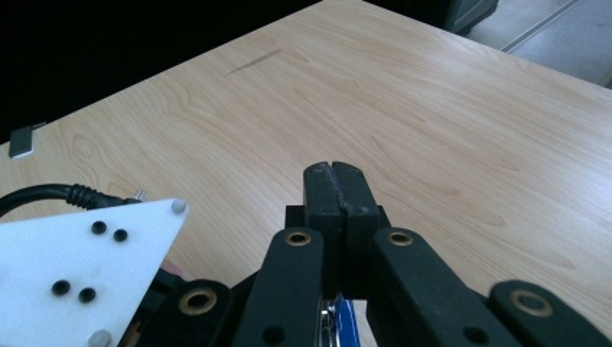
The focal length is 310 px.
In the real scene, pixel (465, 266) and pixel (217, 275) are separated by 7 inches, point to point.
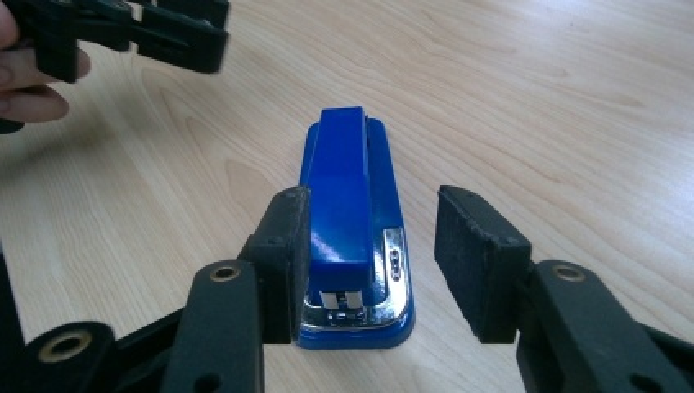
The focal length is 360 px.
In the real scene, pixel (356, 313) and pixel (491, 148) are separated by 5 inches, point to point.
